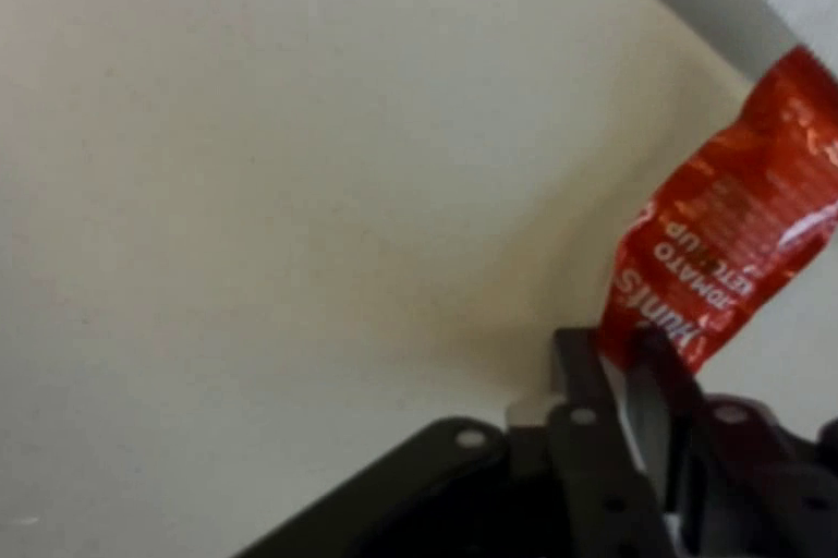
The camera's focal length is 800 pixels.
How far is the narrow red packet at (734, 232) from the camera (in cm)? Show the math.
True size ≈ 3.0 cm
Edge pixels: (675, 170), (784, 284)
Size in pixels = √((784 - 675)² + (284 - 170)²) = 158 px
Depth = focal length · true size / size in pixels = 800 · 3.0 / 158 = 15.2 cm
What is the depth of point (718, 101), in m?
0.159
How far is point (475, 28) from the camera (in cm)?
15.3
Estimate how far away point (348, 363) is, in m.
0.169
